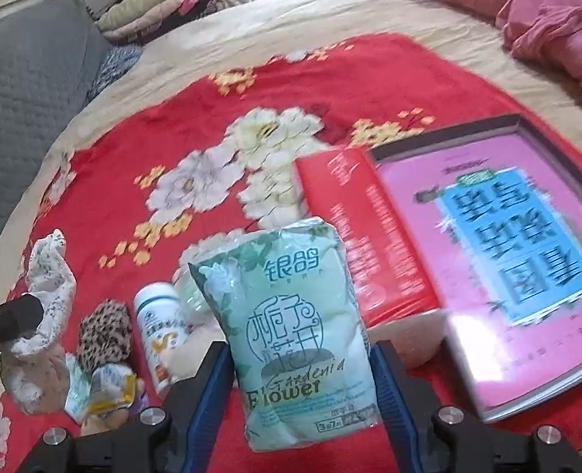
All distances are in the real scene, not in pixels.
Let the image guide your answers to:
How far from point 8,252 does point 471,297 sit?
0.837 meters

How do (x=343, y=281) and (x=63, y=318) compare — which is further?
(x=63, y=318)

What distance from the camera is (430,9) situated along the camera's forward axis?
0.807 metres

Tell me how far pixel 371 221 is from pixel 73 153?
73.0 centimetres

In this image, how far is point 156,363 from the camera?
26.5cm

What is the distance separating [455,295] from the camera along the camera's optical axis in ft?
0.871

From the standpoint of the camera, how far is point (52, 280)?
0.159 m

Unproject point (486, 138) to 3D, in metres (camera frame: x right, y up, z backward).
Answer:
(0.243, 0.127, -0.371)

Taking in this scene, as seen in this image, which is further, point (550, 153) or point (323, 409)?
point (550, 153)

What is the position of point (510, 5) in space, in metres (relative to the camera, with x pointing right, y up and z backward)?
(0.480, 0.530, -0.524)

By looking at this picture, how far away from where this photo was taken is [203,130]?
0.576 metres

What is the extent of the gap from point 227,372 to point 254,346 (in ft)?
0.046

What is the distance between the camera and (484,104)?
42.5cm

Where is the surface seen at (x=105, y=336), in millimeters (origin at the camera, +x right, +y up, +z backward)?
(-173, -90, -278)

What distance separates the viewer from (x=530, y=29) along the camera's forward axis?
1.425 feet

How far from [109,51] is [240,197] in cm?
161.4

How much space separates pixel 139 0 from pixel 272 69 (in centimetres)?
148.9

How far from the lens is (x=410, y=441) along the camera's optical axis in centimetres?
6.6

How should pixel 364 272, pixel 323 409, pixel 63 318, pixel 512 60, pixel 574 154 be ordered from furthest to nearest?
1. pixel 512 60
2. pixel 574 154
3. pixel 364 272
4. pixel 63 318
5. pixel 323 409

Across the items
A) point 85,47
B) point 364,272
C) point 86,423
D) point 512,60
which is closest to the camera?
point 364,272

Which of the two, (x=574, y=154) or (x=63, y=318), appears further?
(x=574, y=154)

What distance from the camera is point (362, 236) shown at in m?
0.231

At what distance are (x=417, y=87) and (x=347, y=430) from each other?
1.755 feet
